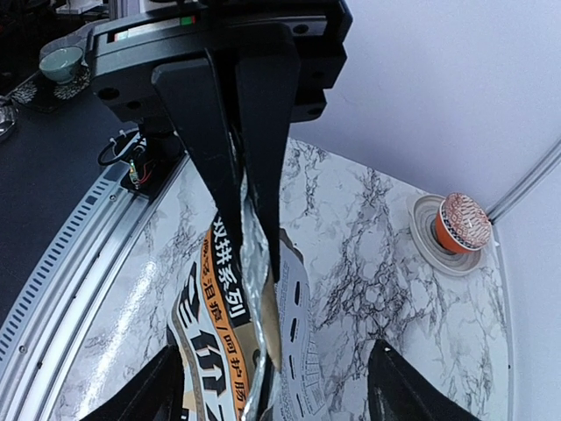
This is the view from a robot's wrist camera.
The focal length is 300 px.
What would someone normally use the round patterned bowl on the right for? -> Holding food
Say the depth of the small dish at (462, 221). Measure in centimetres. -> 50.5 centimeters
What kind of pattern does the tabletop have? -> White marble with grey veins
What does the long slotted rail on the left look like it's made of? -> Metal
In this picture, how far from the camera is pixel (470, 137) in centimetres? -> 54.3 centimeters
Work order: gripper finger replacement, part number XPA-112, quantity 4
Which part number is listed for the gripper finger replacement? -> XPA-112
